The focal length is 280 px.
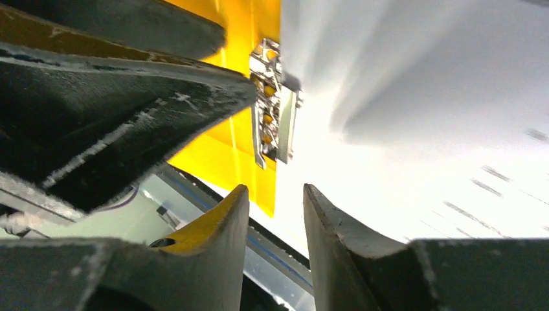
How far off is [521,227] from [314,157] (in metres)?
0.099

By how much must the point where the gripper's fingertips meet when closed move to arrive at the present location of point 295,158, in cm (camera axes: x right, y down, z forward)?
(1.3, -1.6, 3.0)

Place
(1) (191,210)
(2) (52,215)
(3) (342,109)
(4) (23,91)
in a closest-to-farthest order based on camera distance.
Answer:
(4) (23,91) → (2) (52,215) → (3) (342,109) → (1) (191,210)

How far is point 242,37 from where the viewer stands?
5.17 inches

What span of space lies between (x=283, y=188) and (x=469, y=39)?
0.543 ft

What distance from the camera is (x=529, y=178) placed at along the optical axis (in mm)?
95

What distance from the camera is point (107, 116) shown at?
0.089 m

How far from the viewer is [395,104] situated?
107 millimetres

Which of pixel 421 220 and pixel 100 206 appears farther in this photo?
pixel 421 220

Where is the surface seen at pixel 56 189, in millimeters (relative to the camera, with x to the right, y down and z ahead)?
(-72, 11, 90)

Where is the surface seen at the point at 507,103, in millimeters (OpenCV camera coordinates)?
(69, -16, 83)

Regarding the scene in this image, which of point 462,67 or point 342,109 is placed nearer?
point 462,67

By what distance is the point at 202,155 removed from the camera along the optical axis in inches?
10.51

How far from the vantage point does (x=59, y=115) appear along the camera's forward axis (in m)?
0.082

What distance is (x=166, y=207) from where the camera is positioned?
2.836 feet

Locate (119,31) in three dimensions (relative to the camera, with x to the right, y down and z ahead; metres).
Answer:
(-0.066, -0.053, 0.116)

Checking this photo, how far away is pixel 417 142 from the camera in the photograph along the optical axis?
0.372 ft

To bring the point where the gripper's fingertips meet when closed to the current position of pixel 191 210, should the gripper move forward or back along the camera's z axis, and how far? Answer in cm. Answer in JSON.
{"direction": "forward", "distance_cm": 44.2}

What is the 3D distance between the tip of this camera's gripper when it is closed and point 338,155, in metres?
0.038

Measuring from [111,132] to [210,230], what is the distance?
0.046 metres

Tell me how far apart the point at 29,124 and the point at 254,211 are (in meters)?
0.263

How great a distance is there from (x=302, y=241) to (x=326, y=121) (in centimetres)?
20.0

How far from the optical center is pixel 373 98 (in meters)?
0.111

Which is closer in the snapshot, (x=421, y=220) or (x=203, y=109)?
(x=203, y=109)

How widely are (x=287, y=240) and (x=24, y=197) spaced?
0.935 ft

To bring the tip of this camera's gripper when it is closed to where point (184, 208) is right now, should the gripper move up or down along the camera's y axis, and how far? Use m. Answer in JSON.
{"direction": "down", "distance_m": 0.098}

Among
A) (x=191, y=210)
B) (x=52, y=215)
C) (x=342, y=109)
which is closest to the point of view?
(x=52, y=215)
